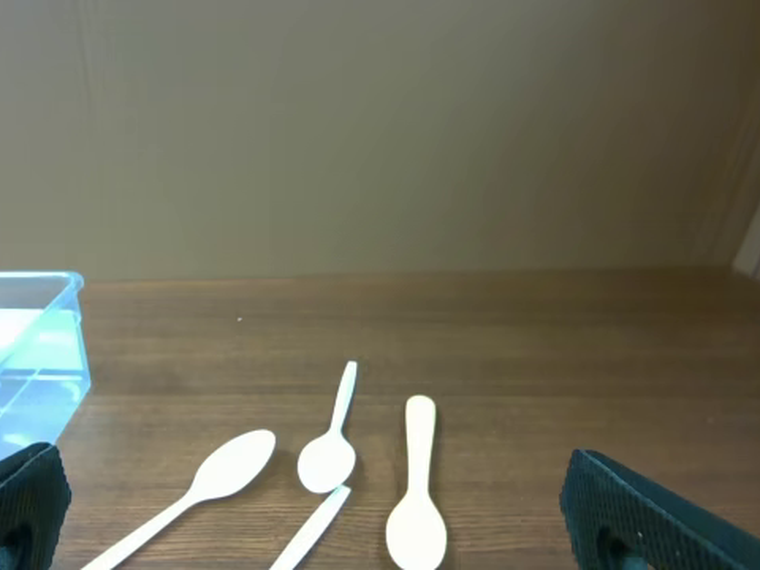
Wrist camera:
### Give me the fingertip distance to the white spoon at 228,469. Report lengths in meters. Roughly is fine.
0.27 m from the fingertips.

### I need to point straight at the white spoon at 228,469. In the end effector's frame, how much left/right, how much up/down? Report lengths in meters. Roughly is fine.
Move the gripper 0.06 m to the left and 0.18 m down.

